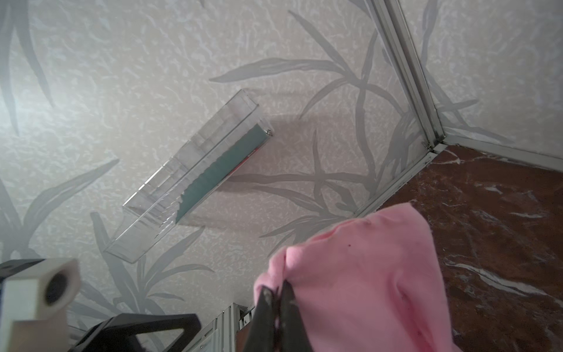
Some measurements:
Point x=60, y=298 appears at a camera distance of 148 mm.
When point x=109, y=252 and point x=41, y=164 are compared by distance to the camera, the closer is point x=41, y=164.
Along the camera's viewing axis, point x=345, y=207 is 569 mm out.
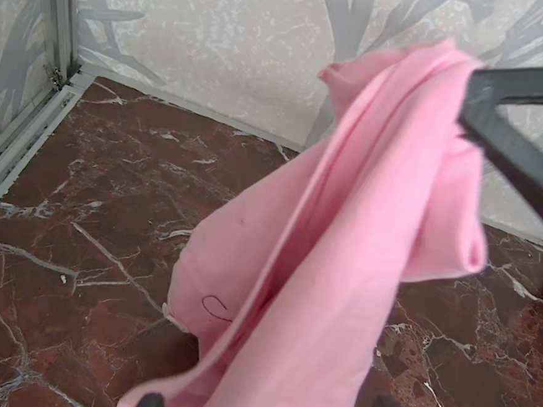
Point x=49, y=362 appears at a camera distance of 373 mm.
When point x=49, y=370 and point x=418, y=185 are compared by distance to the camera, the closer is point x=418, y=185.
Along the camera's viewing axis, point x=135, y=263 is 450 mm out.
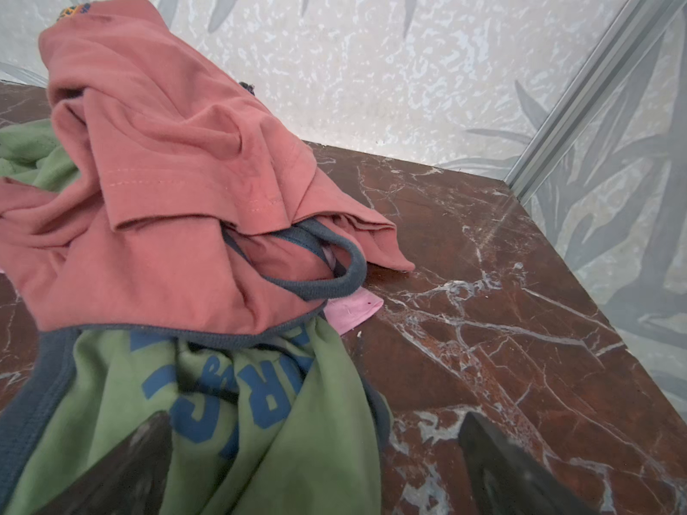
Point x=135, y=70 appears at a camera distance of 145 mm.
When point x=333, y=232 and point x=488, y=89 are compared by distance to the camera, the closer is point x=333, y=232.
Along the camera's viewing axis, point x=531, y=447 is 197 mm out.
